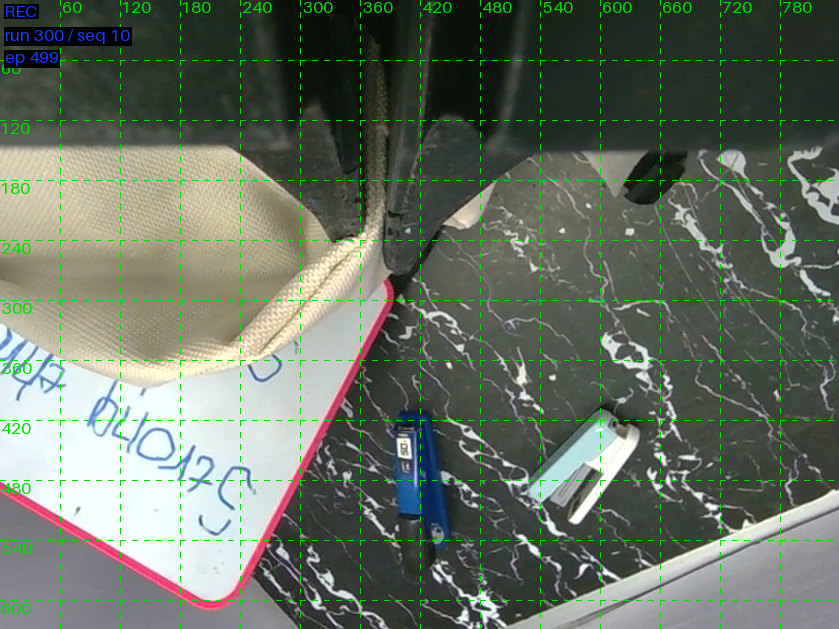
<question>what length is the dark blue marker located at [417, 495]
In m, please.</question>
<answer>0.149</answer>
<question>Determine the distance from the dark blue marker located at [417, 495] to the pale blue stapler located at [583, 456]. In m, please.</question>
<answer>0.153</answer>
